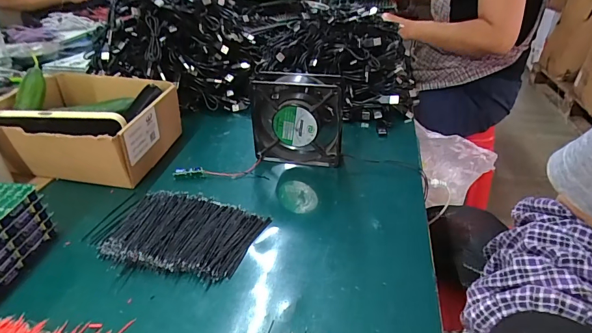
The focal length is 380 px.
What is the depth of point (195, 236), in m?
0.412
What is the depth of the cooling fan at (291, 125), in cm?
53.0
